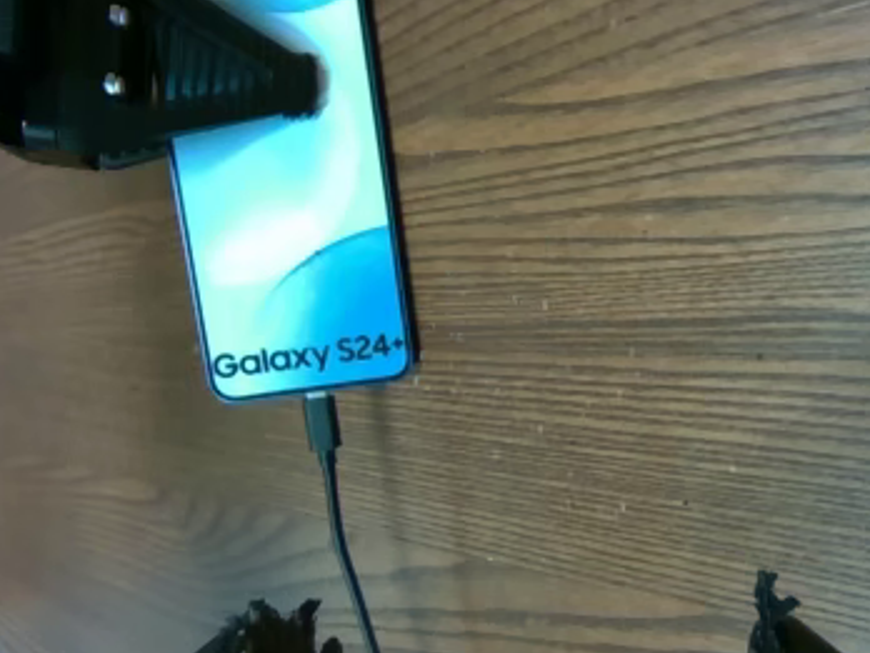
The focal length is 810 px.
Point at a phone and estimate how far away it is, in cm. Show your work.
Position in the image: (281, 181)
Endpoints: (176, 183), (389, 156)
Span in pixels = sqrt((389 - 176)^2 + (183 - 156)^2) = 215 px
Physical span ≈ 7.8 cm
Depth = focal length * physical span / span in pixels = 810 * 7.8 / 215 = 29.4 cm
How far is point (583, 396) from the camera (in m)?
0.266
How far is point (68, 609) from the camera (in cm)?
61.3
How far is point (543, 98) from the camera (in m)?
0.254
